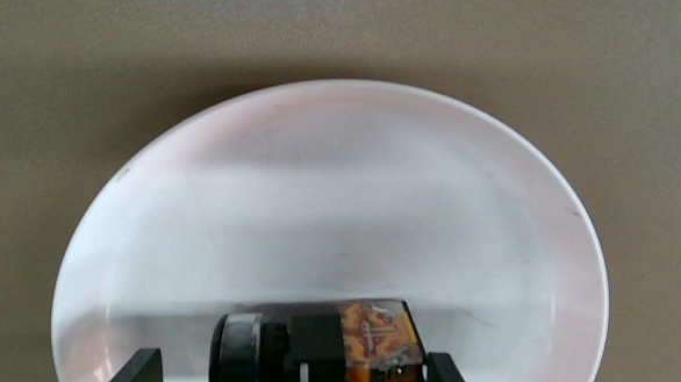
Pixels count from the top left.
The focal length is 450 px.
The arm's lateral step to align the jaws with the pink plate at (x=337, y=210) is 1.4 cm to the right.
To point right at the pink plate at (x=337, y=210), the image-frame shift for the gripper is up.
